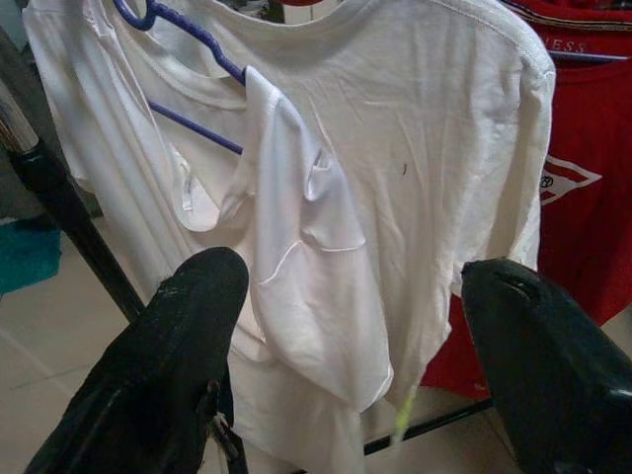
Determine whether the surface at x=234, y=90 or the surface at x=158, y=307 is closer to the camera.
surface at x=158, y=307
The surface at x=269, y=307 is how far from the surface at x=331, y=142 in centimetres? No need to be exact.
16
Say the depth of the surface at x=188, y=115. Measure in centimetres. No need to be exact.
32
